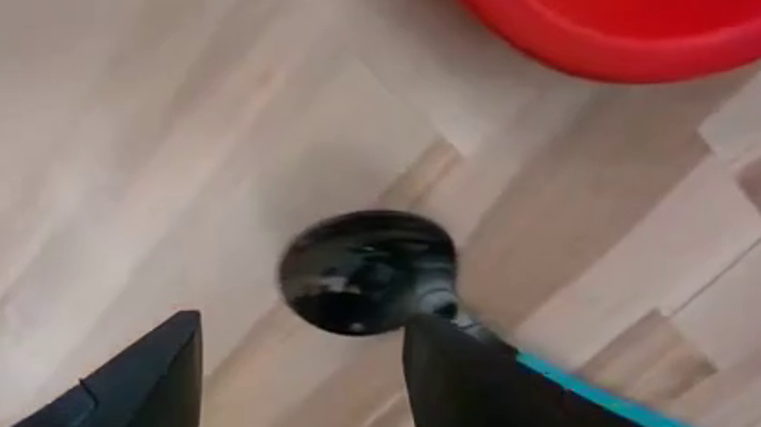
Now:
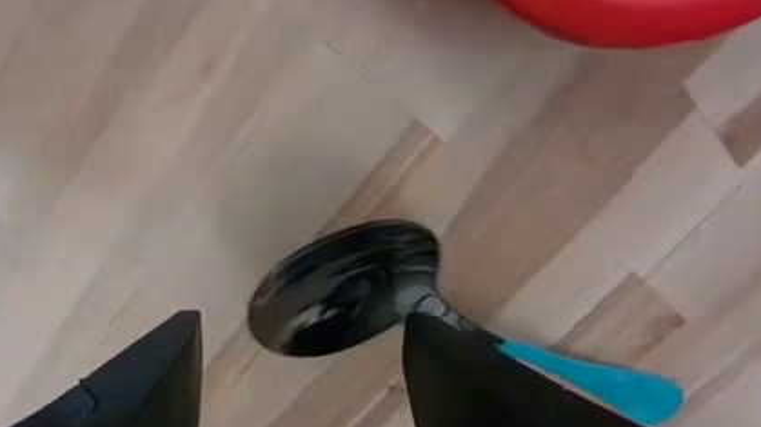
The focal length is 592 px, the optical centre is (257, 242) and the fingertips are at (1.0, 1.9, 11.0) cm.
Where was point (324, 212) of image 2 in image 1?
[353, 206]
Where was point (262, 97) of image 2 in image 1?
[308, 105]
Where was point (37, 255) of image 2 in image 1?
[117, 215]
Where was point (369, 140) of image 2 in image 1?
[398, 150]
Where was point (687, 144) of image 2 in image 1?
[705, 187]
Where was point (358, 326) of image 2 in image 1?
[380, 314]
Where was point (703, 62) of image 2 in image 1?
[716, 111]
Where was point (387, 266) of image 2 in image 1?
[405, 259]
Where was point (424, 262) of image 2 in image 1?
[439, 261]
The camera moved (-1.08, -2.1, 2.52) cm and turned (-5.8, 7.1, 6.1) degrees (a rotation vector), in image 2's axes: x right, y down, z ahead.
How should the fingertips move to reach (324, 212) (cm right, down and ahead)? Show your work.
Match in image 1: (353, 206)
Lens distortion: small
Corrected for the turn = (353, 206) rotated by (5.8, -7.1, -6.1) degrees = (272, 140)
Parallax in y = 140 - 212 = -72 px
Pixels from centre = 140 - 242 = -102 px
Depth = (focal length * move down - pixels from centre * move ahead) / parallax = (592 * (-2.1) - (-102) * 2.52) / (-72) = (-1243.2 - (-257.04)) / (-72) = -986.16 / (-72) = 13.7 cm
Right of the camera = (x - centre x) * depth / focal length = (324 - 257) * 13.7 / 592 = 1.6 cm
Down from the camera = (y - centre y) * depth / focal length = (212 - 242) * 13.7 / 592 = -0.7 cm
Offset = (right, down, depth) - fingertips = (1.6, -0.7, 13.7) - (1.0, 1.9, 11.0) = (0.6, -2.6, 2.7) cm
Between the fingers? no
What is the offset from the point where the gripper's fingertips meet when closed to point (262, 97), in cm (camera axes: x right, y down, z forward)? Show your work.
Match in image 1: (308, 105)
Lens distortion: small
Corrected for the turn = (308, 105) rotated by (5.8, -7.1, -6.1) degrees = (216, 40)
Parallax in y = 40 - 97 = -57 px
Pixels from centre = 40 - 242 = -202 px
Depth = (focal length * move down - pixels from centre * move ahead) / parallax = (592 * (-2.1) - (-202) * 2.52) / (-57) = (-1243.2 - (-509.04)) / (-57) = -734.16 / (-57) = 12.9 cm
Right of the camera = (x - centre x) * depth / focal length = (262 - 257) * 12.9 / 592 = 0.1 cm
Down from the camera = (y - centre y) * depth / focal length = (97 - 242) * 12.9 / 592 = -3.2 cm
Offset = (right, down, depth) - fingertips = (0.1, -3.2, 12.9) - (1.0, 1.9, 11.0) = (-0.9, -5.1, 1.9) cm
Between the fingers? no
